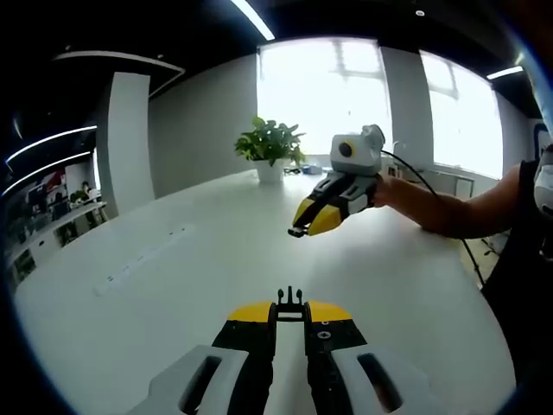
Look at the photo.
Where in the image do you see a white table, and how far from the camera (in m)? column 173, row 285, 0.2 m
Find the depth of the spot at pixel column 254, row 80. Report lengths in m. 2.0 m.
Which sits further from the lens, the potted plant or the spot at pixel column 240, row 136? The spot at pixel column 240, row 136.
